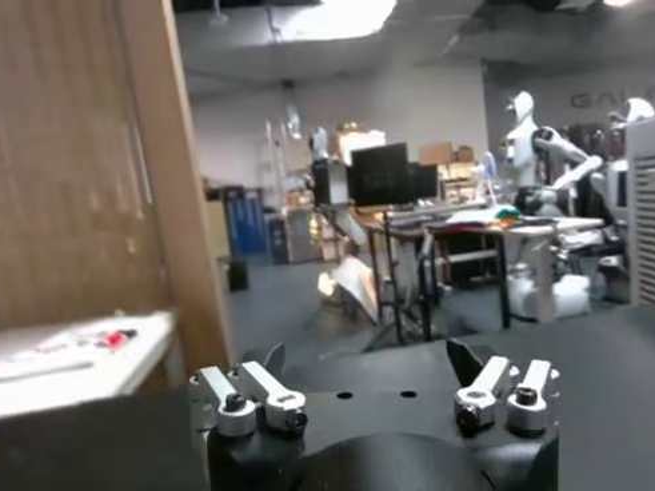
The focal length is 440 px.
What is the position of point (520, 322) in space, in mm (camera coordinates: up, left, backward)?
(-512, -1295, -2859)

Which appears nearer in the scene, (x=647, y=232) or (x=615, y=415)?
(x=615, y=415)

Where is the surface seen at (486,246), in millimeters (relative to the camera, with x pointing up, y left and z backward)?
(-6, -1495, -4046)

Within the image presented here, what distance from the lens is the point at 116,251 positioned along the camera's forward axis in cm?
141.3

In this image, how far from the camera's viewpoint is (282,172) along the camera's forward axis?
7.291m

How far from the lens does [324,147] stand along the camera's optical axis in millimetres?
3904

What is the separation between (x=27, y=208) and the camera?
4.298 ft

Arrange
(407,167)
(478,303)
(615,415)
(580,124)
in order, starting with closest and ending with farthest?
(615,415), (407,167), (478,303), (580,124)

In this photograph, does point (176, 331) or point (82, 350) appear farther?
point (176, 331)

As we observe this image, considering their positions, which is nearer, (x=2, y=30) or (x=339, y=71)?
(x=2, y=30)

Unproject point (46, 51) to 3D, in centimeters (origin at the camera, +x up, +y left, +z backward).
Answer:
(54.9, 79.5, -127.4)

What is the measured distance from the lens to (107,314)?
1422 millimetres

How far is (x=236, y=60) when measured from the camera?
6.511 metres

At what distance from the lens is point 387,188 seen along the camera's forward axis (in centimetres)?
233.6

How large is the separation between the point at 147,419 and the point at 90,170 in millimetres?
1030

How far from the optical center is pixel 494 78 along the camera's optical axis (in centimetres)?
679.6

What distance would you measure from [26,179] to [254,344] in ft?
7.242

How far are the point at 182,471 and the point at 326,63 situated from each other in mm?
7018

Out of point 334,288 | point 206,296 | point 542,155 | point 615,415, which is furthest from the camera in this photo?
point 334,288

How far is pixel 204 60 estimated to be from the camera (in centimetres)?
641.6

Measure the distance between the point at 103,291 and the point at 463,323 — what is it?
2.361m

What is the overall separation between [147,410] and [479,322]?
2774 mm

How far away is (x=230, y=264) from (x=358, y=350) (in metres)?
2.799
